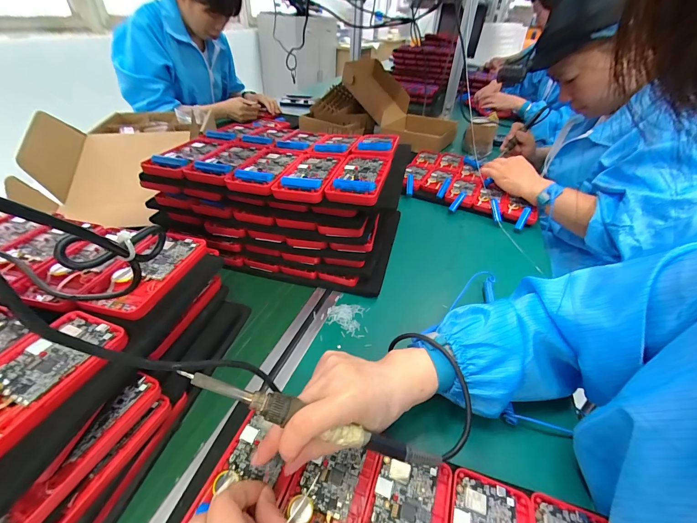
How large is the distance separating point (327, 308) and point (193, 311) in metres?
0.170

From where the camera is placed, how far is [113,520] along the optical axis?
250 mm

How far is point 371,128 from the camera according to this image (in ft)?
3.509

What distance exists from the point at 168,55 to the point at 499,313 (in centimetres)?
126.1

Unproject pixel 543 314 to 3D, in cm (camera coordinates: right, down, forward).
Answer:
(20.0, 5.4, 31.2)

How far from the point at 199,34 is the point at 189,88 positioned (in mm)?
178

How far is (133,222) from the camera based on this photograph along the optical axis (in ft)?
1.821

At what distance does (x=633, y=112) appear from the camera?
1.851 feet

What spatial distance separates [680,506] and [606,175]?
1.858ft

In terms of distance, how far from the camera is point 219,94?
1.256 meters

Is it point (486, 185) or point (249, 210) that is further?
point (486, 185)

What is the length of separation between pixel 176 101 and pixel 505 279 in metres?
1.170

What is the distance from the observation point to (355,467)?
267mm

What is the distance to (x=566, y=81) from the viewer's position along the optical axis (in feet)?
1.961

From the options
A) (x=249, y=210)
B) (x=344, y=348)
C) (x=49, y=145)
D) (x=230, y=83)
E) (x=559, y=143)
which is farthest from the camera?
(x=230, y=83)

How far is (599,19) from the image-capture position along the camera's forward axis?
522 millimetres

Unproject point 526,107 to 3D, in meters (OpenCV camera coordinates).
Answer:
(0.731, -0.633, 1.250)

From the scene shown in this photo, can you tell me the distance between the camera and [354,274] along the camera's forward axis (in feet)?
1.451

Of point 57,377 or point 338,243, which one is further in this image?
point 338,243

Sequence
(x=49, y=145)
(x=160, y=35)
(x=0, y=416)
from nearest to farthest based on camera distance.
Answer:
(x=0, y=416) → (x=49, y=145) → (x=160, y=35)

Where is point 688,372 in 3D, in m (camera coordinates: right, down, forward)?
(0.229, 0.075, 0.206)

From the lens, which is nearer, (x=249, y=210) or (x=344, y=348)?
(x=344, y=348)

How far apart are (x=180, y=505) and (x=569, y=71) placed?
2.787 ft
